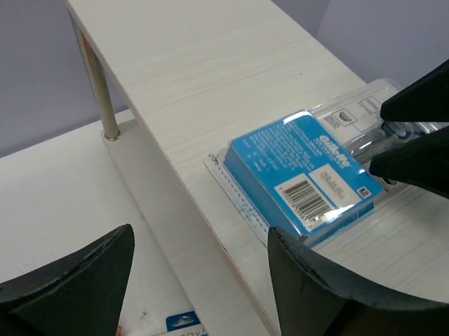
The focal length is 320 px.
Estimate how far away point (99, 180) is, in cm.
61.7
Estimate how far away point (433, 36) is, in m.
0.67
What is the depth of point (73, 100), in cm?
62.8
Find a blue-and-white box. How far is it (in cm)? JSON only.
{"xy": [309, 190], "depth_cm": 19.8}
